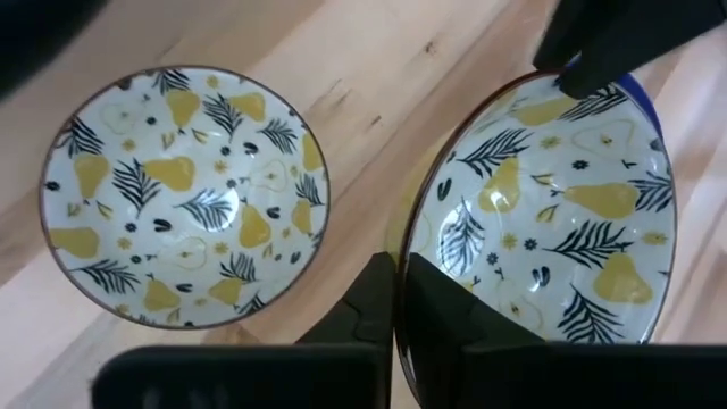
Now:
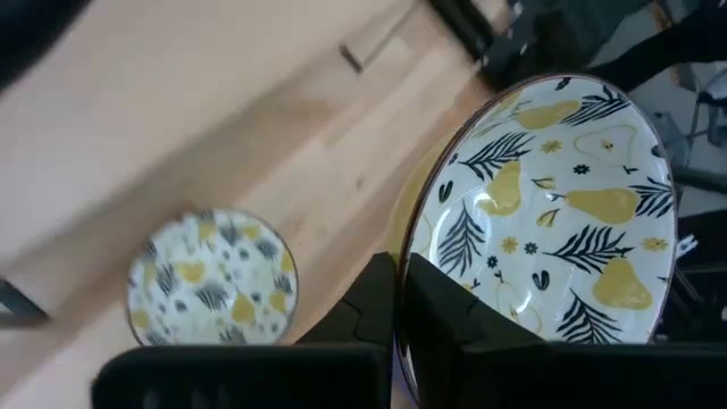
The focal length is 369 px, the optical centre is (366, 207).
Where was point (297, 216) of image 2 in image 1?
[334, 94]
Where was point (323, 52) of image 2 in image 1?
out of view
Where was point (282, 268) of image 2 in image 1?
[305, 166]
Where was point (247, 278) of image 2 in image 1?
[257, 182]
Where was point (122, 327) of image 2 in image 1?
hidden
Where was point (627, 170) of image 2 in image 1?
moved
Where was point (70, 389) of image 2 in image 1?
[17, 336]
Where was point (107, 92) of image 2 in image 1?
out of view
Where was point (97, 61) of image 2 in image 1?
out of view
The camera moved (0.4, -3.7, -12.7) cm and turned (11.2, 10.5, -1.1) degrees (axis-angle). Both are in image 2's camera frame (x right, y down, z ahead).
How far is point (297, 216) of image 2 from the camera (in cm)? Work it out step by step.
Match in image 1: (334, 94)
Lens distortion: small
Without the rotation = (334, 94) rotated by (-11.2, -10.5, 1.1) degrees = (268, 166)
Shift in y = 166 - 216 = -50 px
Pixels from centre = 166 - 207 = -41 px
Depth = (focal length * move down - pixels from centre * move ahead) / shift = (369 * (-3.7) - (-41) * (-12.7)) / (-50) = (-1365.3 - 520.7) / (-50) = -1886 / (-50) = 37.7 cm
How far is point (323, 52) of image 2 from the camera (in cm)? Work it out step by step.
Match in image 1: out of view, so can't triangulate
Estimated depth ~ 45.1 cm
